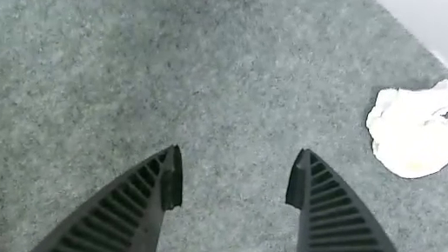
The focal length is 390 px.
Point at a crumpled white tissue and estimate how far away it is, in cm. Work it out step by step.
Position in the image: (417, 128)
Opposite edges: (412, 90), (425, 174)
Apparent size = √((425 - 412)² + (174 - 90)²) = 85 px
Physical size ≈ 6.4 cm
Distance from the camera = focal length · physical size / apparent size = 390 · 6.4 / 85 = 29.4 cm
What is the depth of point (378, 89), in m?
0.309
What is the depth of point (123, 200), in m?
0.104
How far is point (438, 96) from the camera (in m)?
0.297
